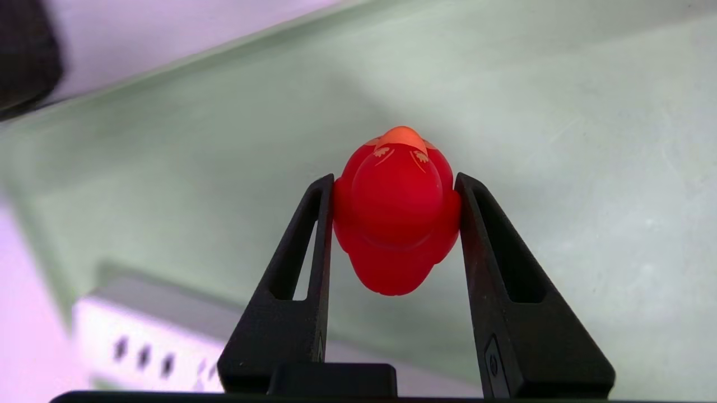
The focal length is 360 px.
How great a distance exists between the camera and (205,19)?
17.6 centimetres

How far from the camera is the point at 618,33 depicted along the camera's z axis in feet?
0.47

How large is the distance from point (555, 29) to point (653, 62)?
0.130 ft

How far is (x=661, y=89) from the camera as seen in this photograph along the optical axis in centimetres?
14.4

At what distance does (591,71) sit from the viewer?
0.15 m

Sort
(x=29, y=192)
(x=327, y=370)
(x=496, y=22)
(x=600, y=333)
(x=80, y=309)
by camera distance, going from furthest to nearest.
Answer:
(x=29, y=192), (x=80, y=309), (x=600, y=333), (x=496, y=22), (x=327, y=370)

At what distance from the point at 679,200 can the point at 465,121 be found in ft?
0.31

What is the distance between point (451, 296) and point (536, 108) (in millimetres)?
96

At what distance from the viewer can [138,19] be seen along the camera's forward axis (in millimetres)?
184

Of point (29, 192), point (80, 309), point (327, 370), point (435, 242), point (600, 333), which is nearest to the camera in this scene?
point (327, 370)

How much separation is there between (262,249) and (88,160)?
11.4 cm

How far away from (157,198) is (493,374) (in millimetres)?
192

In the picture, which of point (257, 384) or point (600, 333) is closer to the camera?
point (257, 384)

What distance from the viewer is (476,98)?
15.9cm

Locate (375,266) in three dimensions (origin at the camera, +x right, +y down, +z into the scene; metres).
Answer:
(0.005, 0.022, 0.130)

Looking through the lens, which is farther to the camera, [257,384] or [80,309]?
[80,309]

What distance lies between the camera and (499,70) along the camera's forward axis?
0.15m

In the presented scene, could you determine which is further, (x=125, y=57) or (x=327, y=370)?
(x=125, y=57)

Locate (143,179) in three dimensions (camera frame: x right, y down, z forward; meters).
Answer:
(-0.122, -0.014, 0.202)

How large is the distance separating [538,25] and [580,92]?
0.03 m

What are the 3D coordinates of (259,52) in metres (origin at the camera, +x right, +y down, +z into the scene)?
(-0.048, -0.072, 0.172)

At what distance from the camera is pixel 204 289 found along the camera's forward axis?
21.2cm

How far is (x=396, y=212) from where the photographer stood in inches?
4.56
